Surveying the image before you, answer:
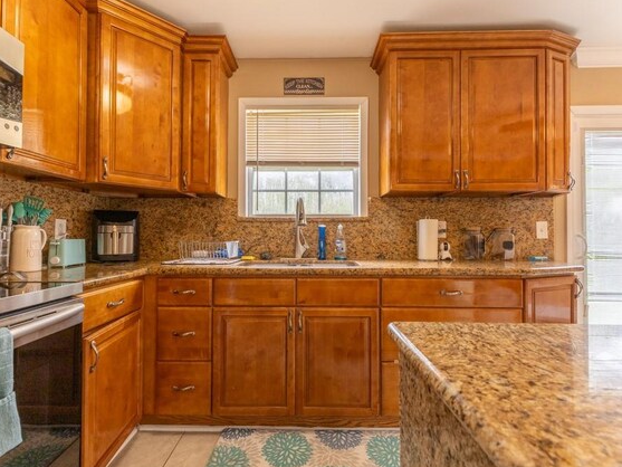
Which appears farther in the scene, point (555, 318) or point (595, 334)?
point (555, 318)

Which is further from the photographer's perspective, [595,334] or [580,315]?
[580,315]

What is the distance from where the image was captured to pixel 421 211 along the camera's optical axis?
270cm

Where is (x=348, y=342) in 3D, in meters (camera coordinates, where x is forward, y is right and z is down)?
(2.06, 0.21, 0.62)

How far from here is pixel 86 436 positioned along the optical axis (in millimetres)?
1457

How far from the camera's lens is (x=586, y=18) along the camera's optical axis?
2313mm

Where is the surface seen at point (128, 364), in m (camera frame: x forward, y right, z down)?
(1.85, -0.94, 0.68)

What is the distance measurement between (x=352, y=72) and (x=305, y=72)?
35 centimetres

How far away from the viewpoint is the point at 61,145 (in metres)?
1.78

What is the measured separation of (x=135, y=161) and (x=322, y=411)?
1.81 meters

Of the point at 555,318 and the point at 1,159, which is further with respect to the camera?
the point at 555,318

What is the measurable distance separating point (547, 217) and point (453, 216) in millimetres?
700

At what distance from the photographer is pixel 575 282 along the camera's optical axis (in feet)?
7.33

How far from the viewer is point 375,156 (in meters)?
2.74

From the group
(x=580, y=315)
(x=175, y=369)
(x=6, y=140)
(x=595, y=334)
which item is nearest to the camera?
(x=595, y=334)

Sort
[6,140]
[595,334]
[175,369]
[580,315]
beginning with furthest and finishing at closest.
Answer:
[580,315]
[175,369]
[6,140]
[595,334]

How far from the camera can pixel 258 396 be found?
80.1 inches

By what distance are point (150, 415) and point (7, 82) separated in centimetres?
175

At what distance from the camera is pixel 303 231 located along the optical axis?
8.94 feet

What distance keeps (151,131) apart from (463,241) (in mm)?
2267

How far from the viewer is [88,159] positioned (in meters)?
1.97

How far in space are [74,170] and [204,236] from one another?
0.98m

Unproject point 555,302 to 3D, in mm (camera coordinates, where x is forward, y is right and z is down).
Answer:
(2145, 1421, 400)
